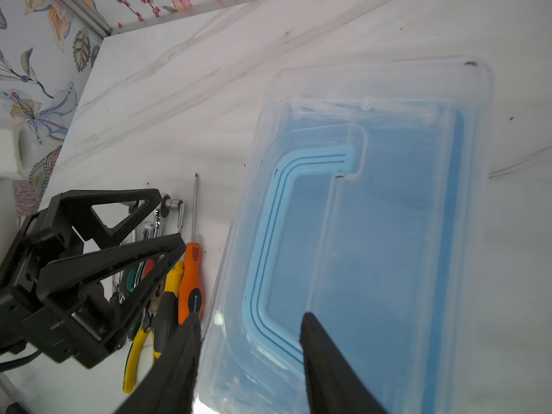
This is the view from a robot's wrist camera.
Input: Tell me: the surface at x=21, y=326 or the surface at x=210, y=138, which is nearer the camera?
Output: the surface at x=21, y=326
Input: Tell me: the surface at x=185, y=157 or the surface at x=45, y=146, which is nearer the camera?
Output: the surface at x=185, y=157
Input: Tell me: the surface at x=383, y=30 or the surface at x=38, y=226, which is nearer the camera?
Output: the surface at x=38, y=226
Input: Distance from the surface at x=383, y=30 to the surface at x=45, y=146? I need it in m.
Output: ~0.725 m
Input: the camera and the surface at x=151, y=242 more than 0.3 m apart? Yes or no?
Output: no
